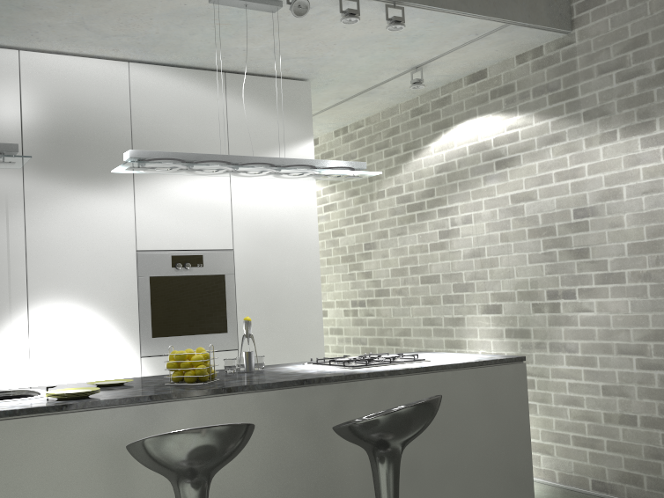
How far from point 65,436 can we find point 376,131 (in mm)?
4745

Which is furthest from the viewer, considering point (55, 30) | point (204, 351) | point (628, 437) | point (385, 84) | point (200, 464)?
point (385, 84)

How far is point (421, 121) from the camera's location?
654cm

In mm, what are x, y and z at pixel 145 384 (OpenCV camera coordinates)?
(-858, 627, 3545)

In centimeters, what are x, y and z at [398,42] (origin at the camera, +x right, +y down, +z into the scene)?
(43, -136, 520)

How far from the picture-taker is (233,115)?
5533 millimetres

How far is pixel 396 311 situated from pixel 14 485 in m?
4.41

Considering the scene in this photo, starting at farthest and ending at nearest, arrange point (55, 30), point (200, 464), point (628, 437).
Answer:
point (628, 437) > point (55, 30) > point (200, 464)

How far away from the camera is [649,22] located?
4.73 m

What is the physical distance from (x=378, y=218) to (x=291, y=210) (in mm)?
1531

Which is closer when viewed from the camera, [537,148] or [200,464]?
[200,464]

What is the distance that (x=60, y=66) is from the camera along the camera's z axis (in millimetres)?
4912

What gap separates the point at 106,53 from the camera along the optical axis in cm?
501

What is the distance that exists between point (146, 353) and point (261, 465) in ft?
6.38

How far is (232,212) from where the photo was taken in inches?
215

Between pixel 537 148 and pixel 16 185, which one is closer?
pixel 16 185

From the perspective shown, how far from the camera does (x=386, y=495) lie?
308cm

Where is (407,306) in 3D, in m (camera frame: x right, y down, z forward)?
(0.64, 0.49, 6.72)

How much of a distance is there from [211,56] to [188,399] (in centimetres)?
279

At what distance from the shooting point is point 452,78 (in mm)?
6144

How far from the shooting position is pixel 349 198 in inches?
294

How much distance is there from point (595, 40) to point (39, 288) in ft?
12.5

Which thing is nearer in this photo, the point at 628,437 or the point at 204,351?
the point at 204,351
